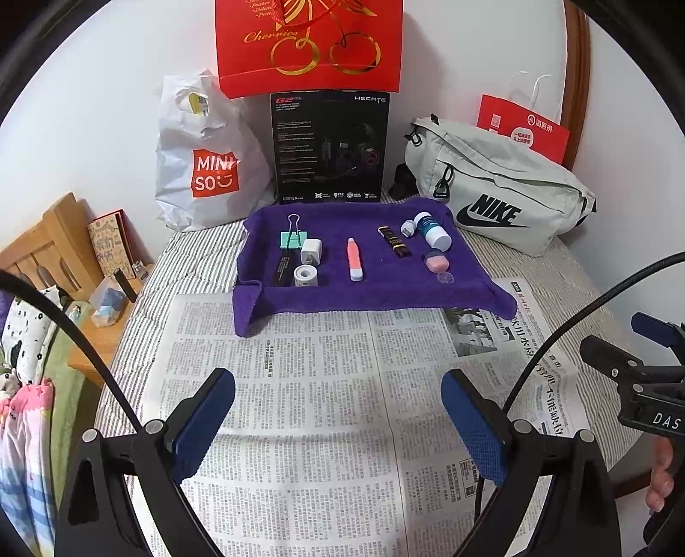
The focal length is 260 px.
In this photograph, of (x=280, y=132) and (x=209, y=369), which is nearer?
(x=209, y=369)

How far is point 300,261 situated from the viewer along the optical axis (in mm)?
381

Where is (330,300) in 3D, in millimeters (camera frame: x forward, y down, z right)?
(310, 4, -9)

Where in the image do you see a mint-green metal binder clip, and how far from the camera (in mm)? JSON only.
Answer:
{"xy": [293, 238], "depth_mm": 398}

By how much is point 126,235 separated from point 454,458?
0.903m

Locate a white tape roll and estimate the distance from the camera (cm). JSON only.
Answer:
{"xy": [305, 275], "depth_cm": 33.1}

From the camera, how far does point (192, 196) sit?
38.8 cm

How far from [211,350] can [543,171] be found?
24.60 inches

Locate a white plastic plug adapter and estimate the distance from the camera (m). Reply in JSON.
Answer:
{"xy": [311, 252], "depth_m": 0.358}

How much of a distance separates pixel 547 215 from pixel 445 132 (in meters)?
0.237

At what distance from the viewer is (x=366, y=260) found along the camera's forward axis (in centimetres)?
38.4

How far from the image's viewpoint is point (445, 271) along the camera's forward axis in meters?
0.374

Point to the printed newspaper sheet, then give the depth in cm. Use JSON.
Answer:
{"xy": [308, 407], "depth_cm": 24.0}

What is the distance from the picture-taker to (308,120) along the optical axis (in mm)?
383

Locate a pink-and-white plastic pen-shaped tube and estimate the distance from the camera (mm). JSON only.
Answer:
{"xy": [355, 259], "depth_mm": 367}

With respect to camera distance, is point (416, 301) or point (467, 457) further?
point (416, 301)

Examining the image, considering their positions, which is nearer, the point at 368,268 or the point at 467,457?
the point at 467,457

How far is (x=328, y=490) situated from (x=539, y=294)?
42.5 cm

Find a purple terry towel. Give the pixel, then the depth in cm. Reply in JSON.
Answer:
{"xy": [385, 291], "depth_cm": 30.4}

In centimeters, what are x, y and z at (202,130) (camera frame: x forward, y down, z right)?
(28.1, -23.9, -19.4)

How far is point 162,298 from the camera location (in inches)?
13.36

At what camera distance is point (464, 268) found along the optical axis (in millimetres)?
357

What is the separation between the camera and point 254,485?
0.180 m
